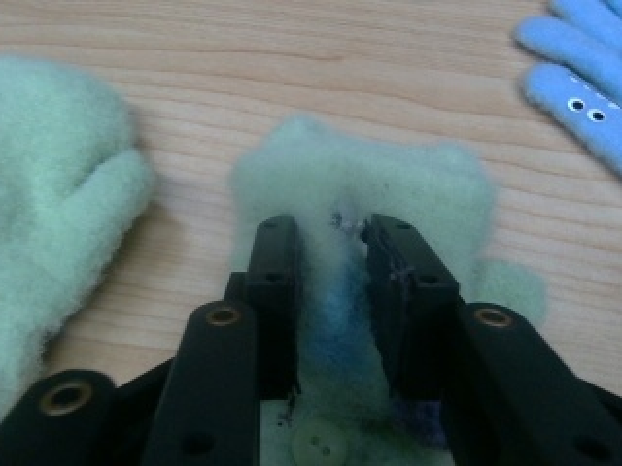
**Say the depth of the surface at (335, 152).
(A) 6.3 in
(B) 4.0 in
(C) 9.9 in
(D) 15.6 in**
(B)

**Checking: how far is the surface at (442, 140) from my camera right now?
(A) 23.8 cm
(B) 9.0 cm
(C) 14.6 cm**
(C)

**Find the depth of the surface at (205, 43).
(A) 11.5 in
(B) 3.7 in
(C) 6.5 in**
(C)

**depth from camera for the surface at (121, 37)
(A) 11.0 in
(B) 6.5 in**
(B)

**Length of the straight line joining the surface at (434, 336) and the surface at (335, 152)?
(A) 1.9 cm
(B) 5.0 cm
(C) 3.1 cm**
(B)

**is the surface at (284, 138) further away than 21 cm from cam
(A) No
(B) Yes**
(A)

